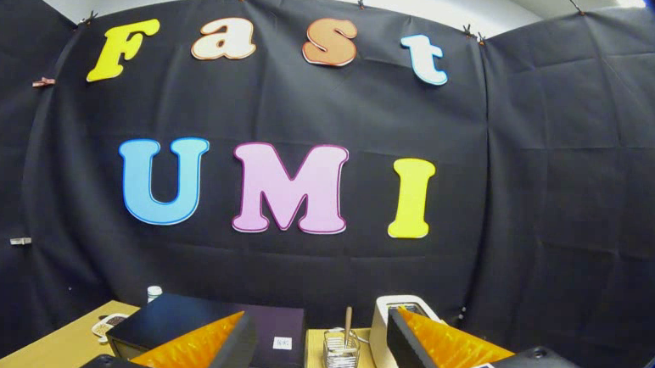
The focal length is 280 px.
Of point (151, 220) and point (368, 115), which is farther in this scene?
point (368, 115)

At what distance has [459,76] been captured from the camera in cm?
107.5

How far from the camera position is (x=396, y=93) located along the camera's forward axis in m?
1.001

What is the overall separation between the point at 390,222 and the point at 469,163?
453 millimetres

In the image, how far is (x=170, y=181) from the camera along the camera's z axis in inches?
32.61

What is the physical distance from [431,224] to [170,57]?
49.17 inches

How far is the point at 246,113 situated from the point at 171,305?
714mm

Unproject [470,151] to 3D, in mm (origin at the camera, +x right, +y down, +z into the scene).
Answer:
(592, -162, 1043)

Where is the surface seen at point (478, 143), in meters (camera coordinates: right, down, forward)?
(0.647, -0.206, 1.058)

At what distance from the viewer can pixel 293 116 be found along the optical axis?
3.004ft

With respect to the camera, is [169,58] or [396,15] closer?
[169,58]

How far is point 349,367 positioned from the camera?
488 millimetres

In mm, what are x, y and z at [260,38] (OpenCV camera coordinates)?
(-256, -648, 914)

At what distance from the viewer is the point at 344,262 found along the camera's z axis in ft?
2.974

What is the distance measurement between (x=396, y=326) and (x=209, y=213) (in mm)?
837

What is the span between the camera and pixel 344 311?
888 mm

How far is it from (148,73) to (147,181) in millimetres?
492

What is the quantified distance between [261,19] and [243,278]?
1.135 metres

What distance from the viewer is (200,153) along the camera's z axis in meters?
0.854

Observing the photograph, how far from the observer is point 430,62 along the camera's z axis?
1049mm

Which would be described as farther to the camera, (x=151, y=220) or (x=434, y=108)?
(x=434, y=108)
